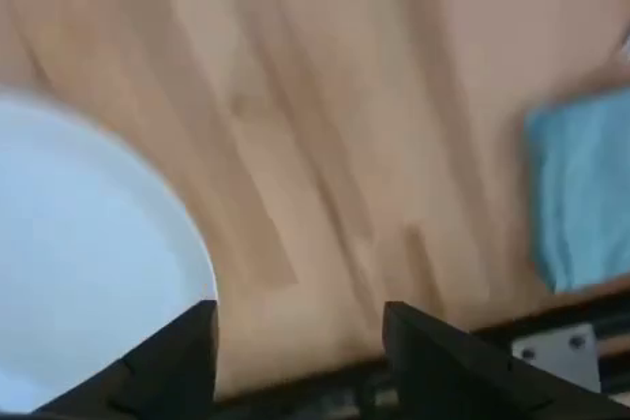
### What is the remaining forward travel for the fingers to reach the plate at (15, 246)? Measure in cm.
20.1

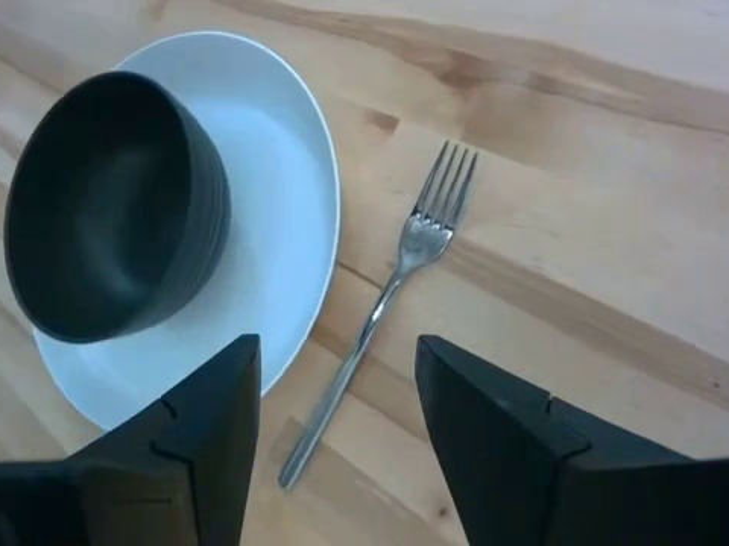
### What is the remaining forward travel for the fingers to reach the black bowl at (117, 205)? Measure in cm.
22.8

